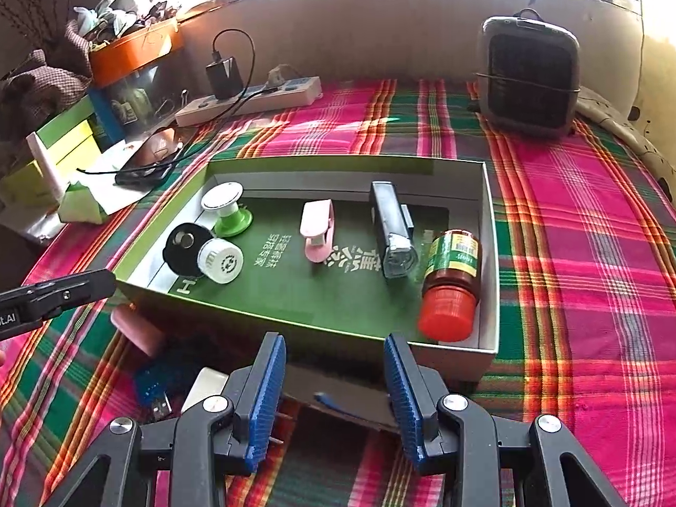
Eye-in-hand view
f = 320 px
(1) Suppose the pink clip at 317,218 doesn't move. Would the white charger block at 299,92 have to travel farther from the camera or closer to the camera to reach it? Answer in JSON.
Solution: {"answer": "closer"}
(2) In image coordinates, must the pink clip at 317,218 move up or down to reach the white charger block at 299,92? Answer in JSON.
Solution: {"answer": "up"}
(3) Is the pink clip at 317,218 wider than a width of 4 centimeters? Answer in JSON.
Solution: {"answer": false}
